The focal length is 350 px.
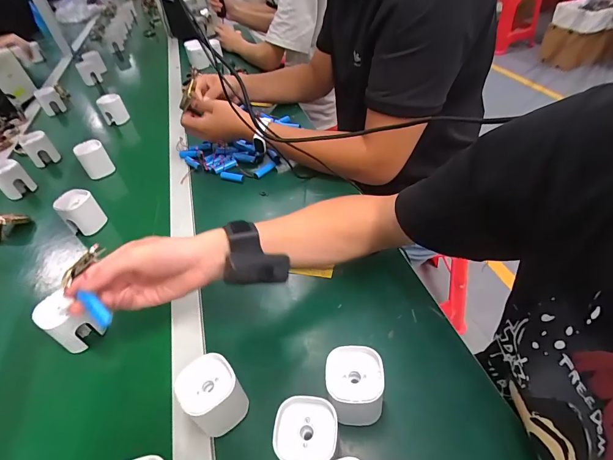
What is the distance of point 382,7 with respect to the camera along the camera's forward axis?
508 millimetres

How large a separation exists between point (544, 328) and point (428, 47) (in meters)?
0.410

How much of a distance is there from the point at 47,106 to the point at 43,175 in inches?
15.26

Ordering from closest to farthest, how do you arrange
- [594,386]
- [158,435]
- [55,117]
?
[594,386] < [158,435] < [55,117]

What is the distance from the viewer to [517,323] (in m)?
0.337

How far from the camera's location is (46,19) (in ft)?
5.044

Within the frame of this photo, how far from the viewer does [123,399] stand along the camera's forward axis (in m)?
0.443

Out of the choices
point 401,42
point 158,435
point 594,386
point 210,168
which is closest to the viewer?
point 594,386

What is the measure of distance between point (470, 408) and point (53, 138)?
135.9cm

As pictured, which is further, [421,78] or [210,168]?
[210,168]

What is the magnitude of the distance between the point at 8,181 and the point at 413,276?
0.847 meters

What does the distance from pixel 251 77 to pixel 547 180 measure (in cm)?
72.6

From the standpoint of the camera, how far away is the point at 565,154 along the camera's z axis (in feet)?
0.751

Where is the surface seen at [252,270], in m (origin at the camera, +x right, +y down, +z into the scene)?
(-0.056, 0.042, 0.363)

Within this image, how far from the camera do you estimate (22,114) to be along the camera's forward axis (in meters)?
1.094

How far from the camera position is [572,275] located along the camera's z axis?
0.780 feet

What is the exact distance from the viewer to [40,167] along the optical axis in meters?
0.860

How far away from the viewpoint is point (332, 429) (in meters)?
0.307

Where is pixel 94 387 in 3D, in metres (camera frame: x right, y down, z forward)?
(-0.271, 0.201, 0.445)

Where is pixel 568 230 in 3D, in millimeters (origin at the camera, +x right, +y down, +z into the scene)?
(176, 1, 233)

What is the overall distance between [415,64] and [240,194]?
37.9 centimetres

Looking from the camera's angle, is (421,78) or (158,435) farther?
(421,78)

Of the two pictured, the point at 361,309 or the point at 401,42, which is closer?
the point at 361,309
